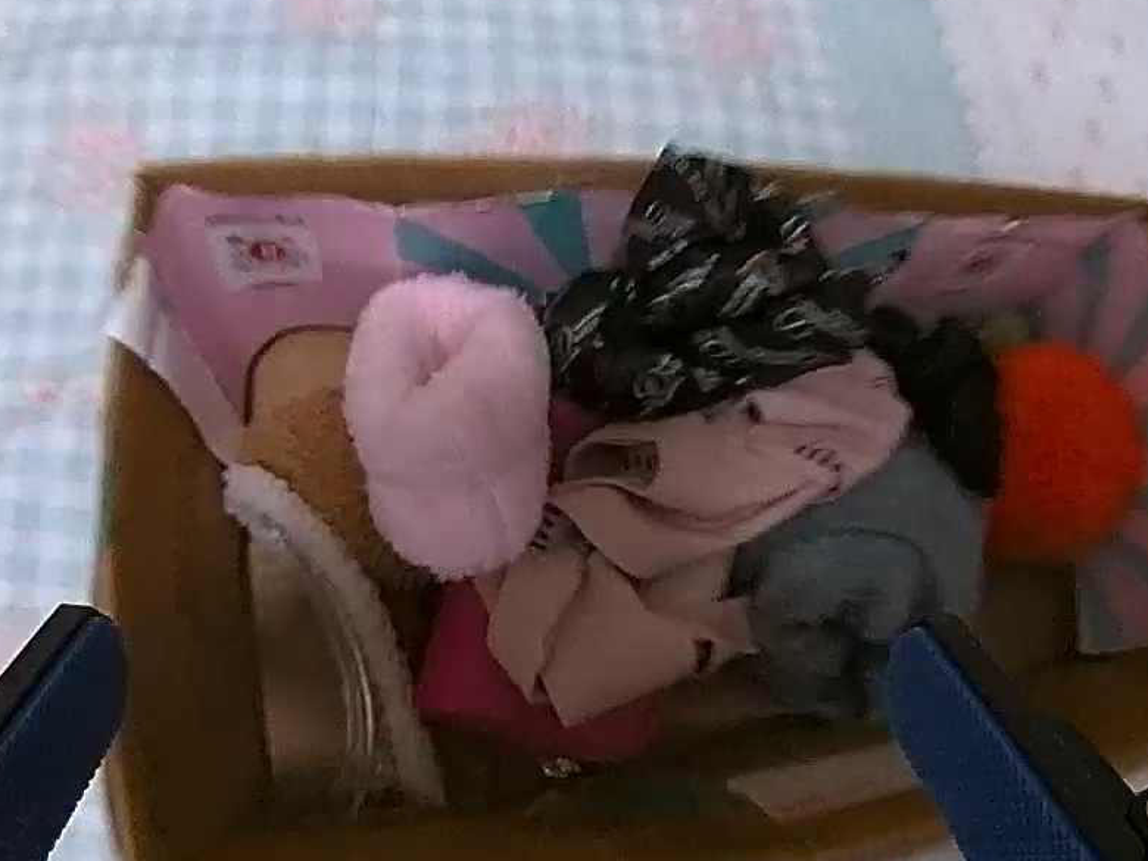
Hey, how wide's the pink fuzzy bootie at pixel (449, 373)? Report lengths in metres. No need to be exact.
0.05 metres

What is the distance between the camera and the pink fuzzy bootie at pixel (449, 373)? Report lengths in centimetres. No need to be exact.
21 centimetres

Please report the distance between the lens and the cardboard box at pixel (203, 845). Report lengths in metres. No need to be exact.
0.20 metres

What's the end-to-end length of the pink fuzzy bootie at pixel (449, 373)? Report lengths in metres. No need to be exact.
0.07 metres

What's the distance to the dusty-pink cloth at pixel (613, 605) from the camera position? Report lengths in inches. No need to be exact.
9 inches

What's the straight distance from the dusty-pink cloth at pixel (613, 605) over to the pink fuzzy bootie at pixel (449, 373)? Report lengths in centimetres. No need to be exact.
8 centimetres

